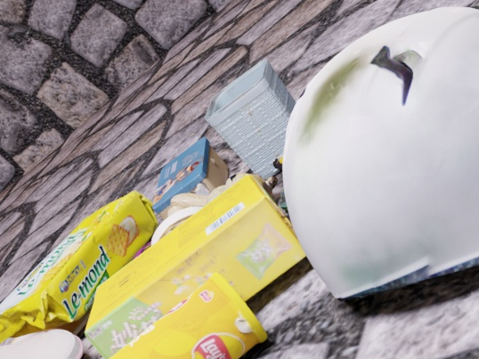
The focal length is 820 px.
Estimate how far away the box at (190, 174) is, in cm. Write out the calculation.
Edge pixels: (152, 210), (224, 162)
Physical span ~ 11.8 cm
Span in pixels = sqrt((224 - 152)**2 + (210 - 162)**2) = 87 px
Depth = focal length * physical span / span in pixels = 820 * 11.8 / 87 = 111.2 cm
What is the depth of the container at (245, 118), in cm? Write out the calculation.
Edge pixels: (211, 102), (274, 172)
Physical span ~ 11.6 cm
Span in pixels = sqrt((274 - 211)**2 + (172 - 102)**2) = 94 px
Depth = focal length * physical span / span in pixels = 820 * 11.6 / 94 = 101.2 cm
